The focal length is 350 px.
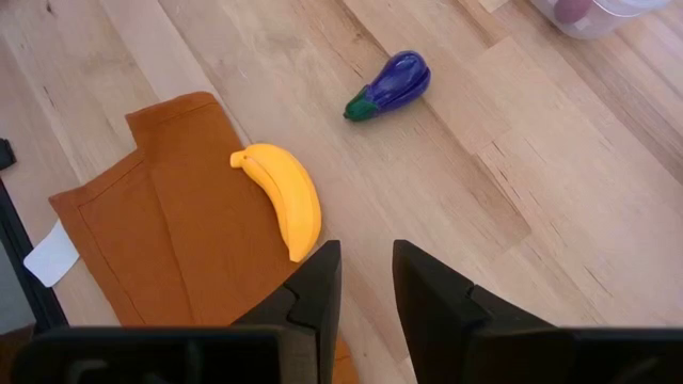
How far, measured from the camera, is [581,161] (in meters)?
0.267

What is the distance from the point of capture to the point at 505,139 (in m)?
0.275

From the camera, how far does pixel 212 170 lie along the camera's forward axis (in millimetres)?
277

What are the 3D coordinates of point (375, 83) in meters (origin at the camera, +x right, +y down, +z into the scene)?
(0.027, -0.086, 0.266)

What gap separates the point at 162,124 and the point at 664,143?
39.6 cm

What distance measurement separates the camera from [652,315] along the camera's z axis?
24.2 centimetres

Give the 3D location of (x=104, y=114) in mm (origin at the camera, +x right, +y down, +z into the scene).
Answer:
(-211, -72, 306)

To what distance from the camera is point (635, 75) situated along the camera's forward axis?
27.8cm

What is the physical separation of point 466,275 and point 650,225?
0.142 metres

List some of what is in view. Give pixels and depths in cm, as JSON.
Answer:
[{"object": "dark purple eggplant", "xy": [391, 84], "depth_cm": 26.2}, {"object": "orange-brown cloth", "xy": [159, 256], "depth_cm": 27.3}, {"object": "banana", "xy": [286, 197], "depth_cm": 25.1}]

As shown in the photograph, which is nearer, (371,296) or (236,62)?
(371,296)

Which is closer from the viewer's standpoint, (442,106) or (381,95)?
(381,95)

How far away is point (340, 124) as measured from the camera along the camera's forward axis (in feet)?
0.944

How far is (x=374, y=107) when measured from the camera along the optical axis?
0.865ft

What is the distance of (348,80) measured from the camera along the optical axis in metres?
0.295

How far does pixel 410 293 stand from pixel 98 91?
0.347 metres

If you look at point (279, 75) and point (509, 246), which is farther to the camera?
point (279, 75)

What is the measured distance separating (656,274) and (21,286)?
1.613ft
